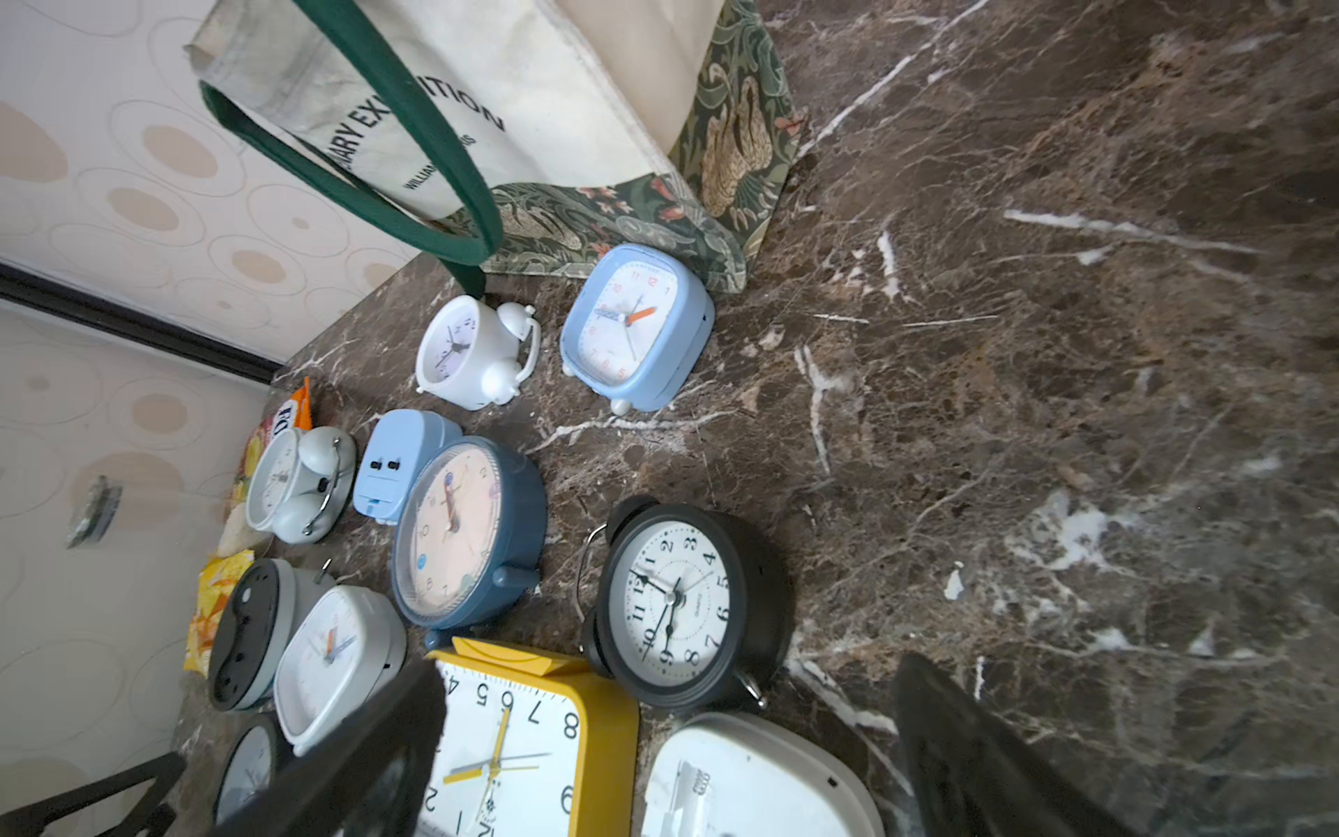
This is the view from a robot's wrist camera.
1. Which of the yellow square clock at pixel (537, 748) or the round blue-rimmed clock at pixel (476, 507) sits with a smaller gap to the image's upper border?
the round blue-rimmed clock
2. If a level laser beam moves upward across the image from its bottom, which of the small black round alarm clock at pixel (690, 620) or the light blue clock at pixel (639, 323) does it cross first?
the small black round alarm clock
